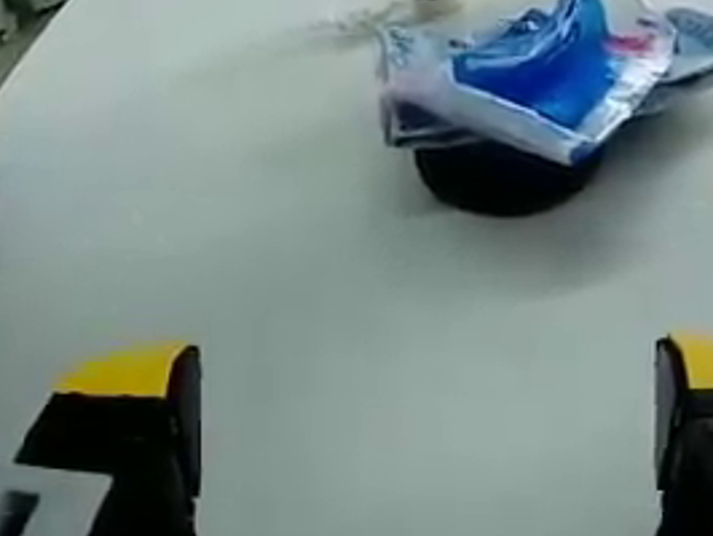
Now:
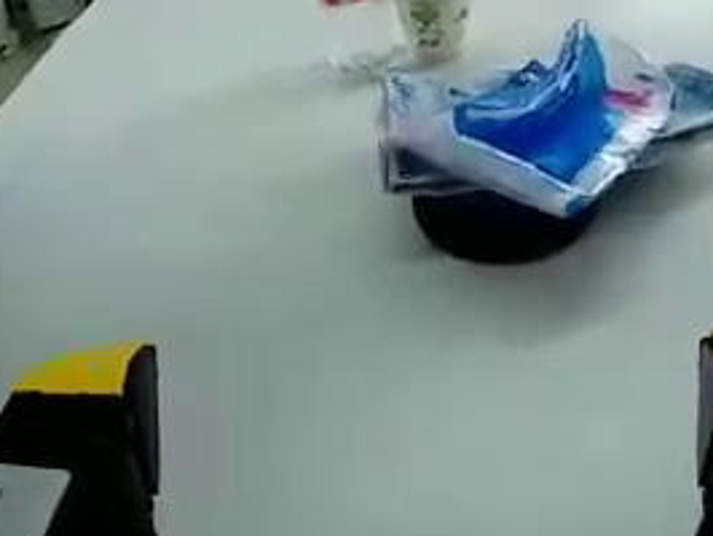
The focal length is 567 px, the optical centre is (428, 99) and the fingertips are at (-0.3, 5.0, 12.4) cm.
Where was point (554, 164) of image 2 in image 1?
[558, 111]
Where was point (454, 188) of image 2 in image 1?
[457, 140]
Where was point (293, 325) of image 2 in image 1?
[301, 288]
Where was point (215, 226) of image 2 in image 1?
[219, 192]
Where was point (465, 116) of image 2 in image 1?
[464, 66]
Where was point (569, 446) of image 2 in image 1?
[581, 402]
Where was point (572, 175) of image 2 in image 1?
[576, 122]
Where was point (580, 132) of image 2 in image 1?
[582, 79]
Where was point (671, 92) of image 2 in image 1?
[673, 36]
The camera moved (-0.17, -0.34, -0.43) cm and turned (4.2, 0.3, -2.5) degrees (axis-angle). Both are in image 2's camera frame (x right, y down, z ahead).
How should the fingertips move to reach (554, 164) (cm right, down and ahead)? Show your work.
In image 1: (558, 111)
Lens distortion: small
Without the rotation = (558, 111) rotated by (-4.2, -0.3, 2.5) degrees = (554, 158)
Disparity in y = 158 - 164 = -6 px, too small to triangulate
Depth by eye: about 24.2 cm
Right of the camera: about 5.5 cm
Down from the camera: about 2.9 cm
From the fingertips = (right, down, depth) - fingertips = (5.5, 2.9, 24.2) - (-0.3, 5.0, 12.4) = (5.8, -2.1, 11.8) cm
Between the fingers? no
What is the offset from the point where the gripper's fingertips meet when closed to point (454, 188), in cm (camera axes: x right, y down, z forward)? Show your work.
In image 1: (457, 140)
Lens distortion: small
Without the rotation = (457, 140) rotated by (-4.2, -0.3, 2.5) degrees = (452, 183)
Disparity in y = 183 - 188 = -5 px, too small to triangulate
Depth by eye: about 27.2 cm
Right of the camera = (x - centre x) * depth / focal length = (454 - 428) * 27.2 / 567 = 1.2 cm
Down from the camera = (y - centre y) * depth / focal length = (188 - 99) * 27.2 / 567 = 4.3 cm
From the fingertips = (right, down, depth) - fingertips = (1.2, 4.3, 27.2) - (-0.3, 5.0, 12.4) = (1.5, -0.7, 14.8) cm
Between the fingers? no
